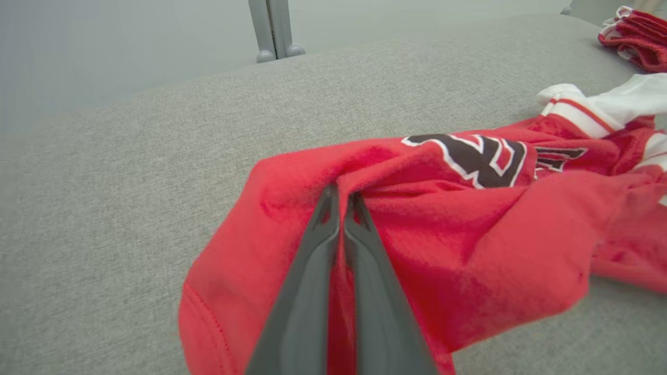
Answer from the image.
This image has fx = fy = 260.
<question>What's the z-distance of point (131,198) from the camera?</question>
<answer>roughly 168 mm</answer>
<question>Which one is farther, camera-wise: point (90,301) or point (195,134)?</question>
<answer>point (195,134)</answer>
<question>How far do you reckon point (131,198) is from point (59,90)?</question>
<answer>roughly 499 mm</answer>
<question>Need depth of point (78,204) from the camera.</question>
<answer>roughly 165 mm</answer>
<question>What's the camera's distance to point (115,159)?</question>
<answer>roughly 191 mm</answer>
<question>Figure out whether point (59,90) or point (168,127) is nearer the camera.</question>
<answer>point (168,127)</answer>
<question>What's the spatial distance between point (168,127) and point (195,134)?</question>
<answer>roughly 30 mm</answer>
